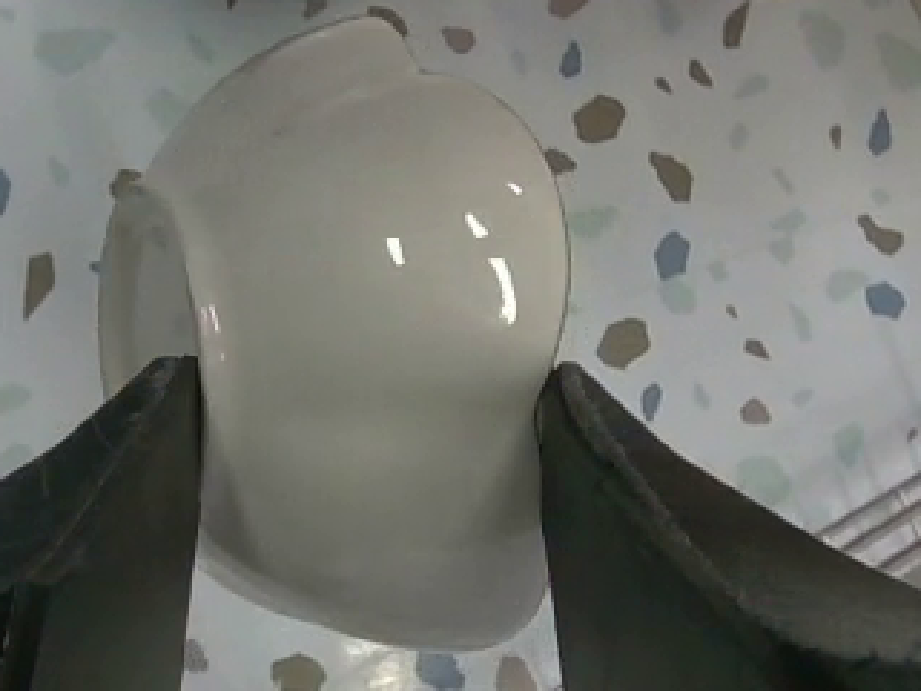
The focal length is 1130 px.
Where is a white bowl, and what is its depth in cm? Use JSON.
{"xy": [342, 230], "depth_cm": 13.9}
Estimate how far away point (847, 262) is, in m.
0.377
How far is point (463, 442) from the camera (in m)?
0.138
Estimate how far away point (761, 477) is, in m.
0.364
